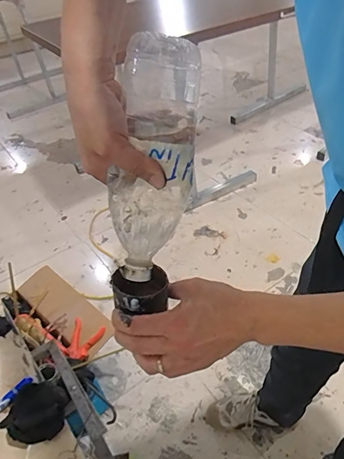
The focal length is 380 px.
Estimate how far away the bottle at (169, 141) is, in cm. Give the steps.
Opposite edges: (172, 35), (140, 269)
Actual span ≈ 24.1 cm
Span in the image = √((172 − 140)² + (269 − 35)²) = 236 px
Depth = focal length × actual span ÷ span in the image = 380 × 24.1 ÷ 236 = 38.8 cm
